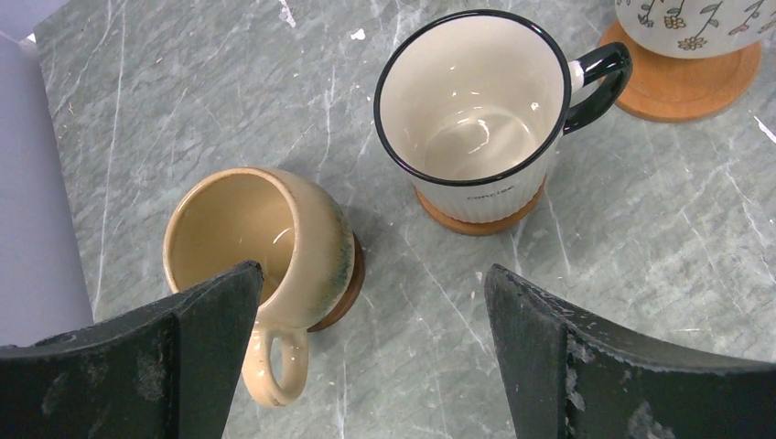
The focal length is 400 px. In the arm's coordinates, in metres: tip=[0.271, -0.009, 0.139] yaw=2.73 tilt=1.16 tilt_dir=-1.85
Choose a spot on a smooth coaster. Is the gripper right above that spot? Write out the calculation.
Smooth coaster: pixel (682, 84)
Going straight down, the gripper lands at: (431, 294)
Error right in the picture ≈ 0.165 m
Error up in the picture ≈ 0.129 m
Picture right, in the arm's axes = (cos(yaw), sin(yaw)) = (cos(2.73), sin(2.73)) = (-0.916, 0.400)
Picture up, in the arm's axes = (-sin(yaw), cos(yaw)) = (-0.400, -0.916)
Move = error right × picture right + error up × picture up = 0.165 × (-0.916, 0.400) + 0.129 × (-0.400, -0.916) = (-0.203, -0.052) m
New position = tip + move = (0.271, -0.009) + (-0.203, -0.052) = (0.068, -0.061) m
Distance to move = √((-0.203)² + (-0.052)²) = 0.210 m
Lined up (within 0.02 m)? 0.210 ≥ 0.02, so no
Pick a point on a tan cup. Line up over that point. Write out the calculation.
Tan cup: pixel (261, 240)
Going straight down, the gripper lands at: (431, 294)
Error right in the picture ≈ -0.115 m
Error up in the picture ≈ 0.036 m
Picture right, in the arm's axes = (cos(yaw), sin(yaw)) = (cos(2.73), sin(2.73)) = (-0.916, 0.400)
Picture up, in the arm's axes = (-sin(yaw), cos(yaw)) = (-0.400, -0.916)
Move = error right × picture right + error up × picture up = -0.115 × (-0.916, 0.400) + 0.036 × (-0.400, -0.916) = (0.091, -0.079) m
New position = tip + move = (0.271, -0.009) + (0.091, -0.079) = (0.362, -0.088) m
Distance to move = √(0.091² + (-0.079)²) = 0.121 m
Lined up to begin with (within 0.02 m)? 0.121 ≥ 0.02, so no
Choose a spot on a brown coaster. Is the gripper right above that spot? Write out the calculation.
Brown coaster: pixel (476, 222)
Going straight down, the gripper lands at: (431, 294)
Error right in the picture ≈ 0.033 m
Error up in the picture ≈ 0.041 m
Picture right, in the arm's axes = (cos(yaw), sin(yaw)) = (cos(2.73), sin(2.73)) = (-0.916, 0.400)
Picture up, in the arm's axes = (-sin(yaw), cos(yaw)) = (-0.400, -0.916)
Move = error right × picture right + error up × picture up = 0.033 × (-0.916, 0.400) + 0.041 × (-0.400, -0.916) = (-0.047, -0.024) m
New position = tip + move = (0.271, -0.009) + (-0.047, -0.024) = (0.224, -0.033) m
Distance to move = √((-0.047)² + (-0.024)²) = 0.053 m
Lined up (within 0.02 m)? 0.053 ≥ 0.02, so no
